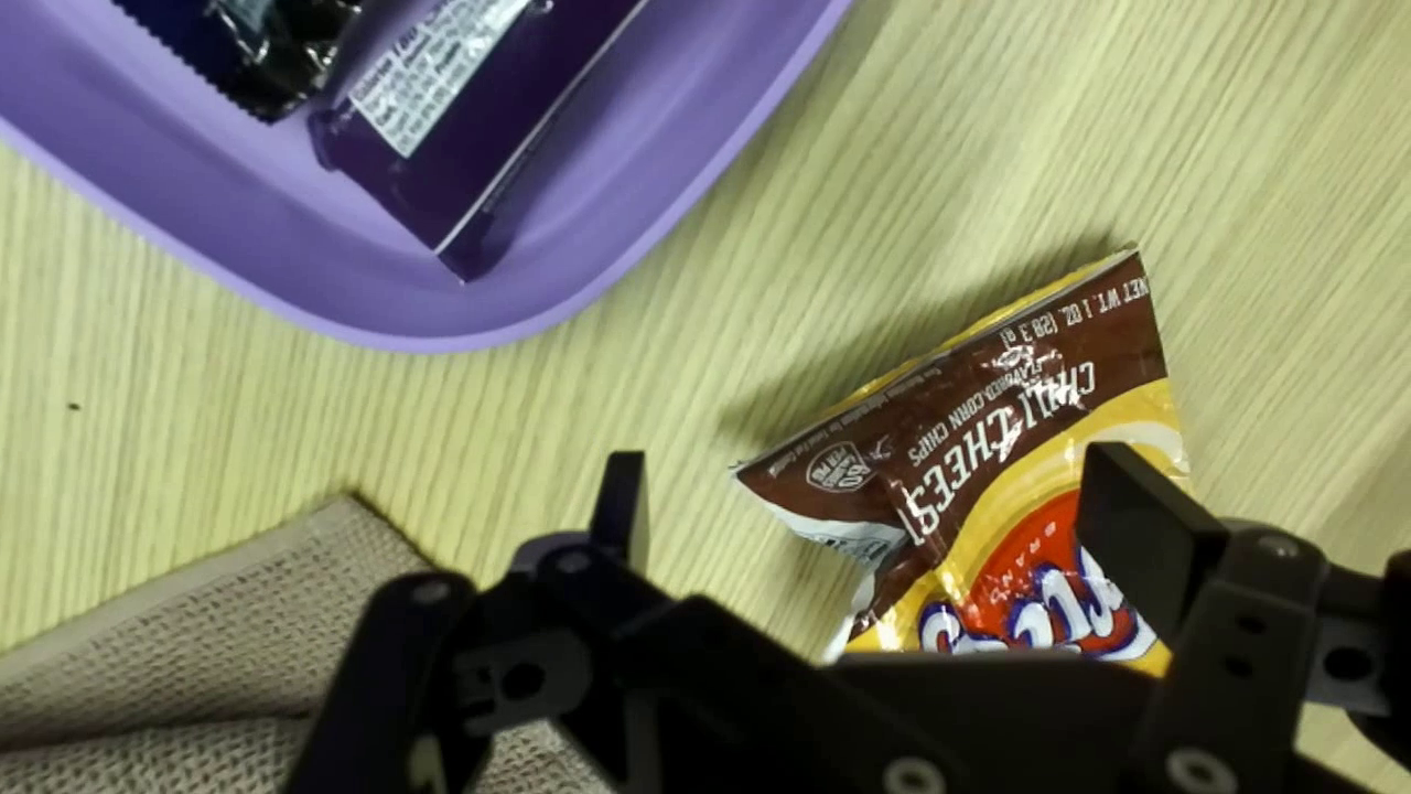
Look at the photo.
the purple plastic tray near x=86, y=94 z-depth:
178 mm.
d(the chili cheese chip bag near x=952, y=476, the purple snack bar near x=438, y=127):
145 mm.
